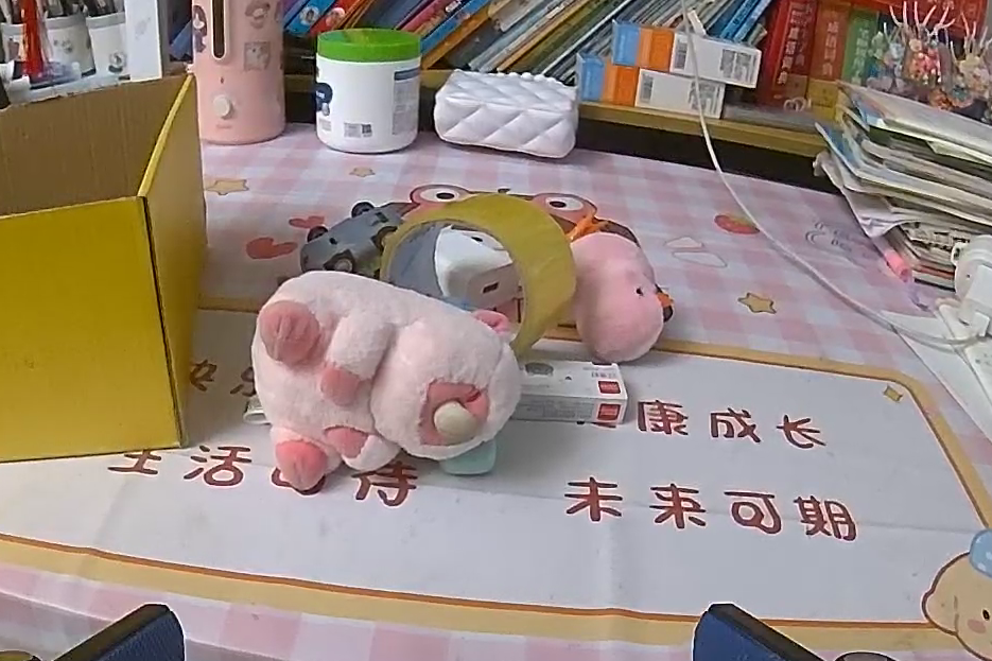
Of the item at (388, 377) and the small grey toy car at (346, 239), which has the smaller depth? The item at (388, 377)
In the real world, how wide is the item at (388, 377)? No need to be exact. About 3 inches
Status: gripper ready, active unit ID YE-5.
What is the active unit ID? The active unit ID is YE-5.
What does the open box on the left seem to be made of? Corrugated cardboard
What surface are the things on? They are on a table with a pink-and-white checked covering printed with cartoons and Chinese characters.
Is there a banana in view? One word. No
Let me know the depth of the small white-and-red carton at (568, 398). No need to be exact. About 14 inches
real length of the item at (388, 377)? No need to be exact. About 4 inches
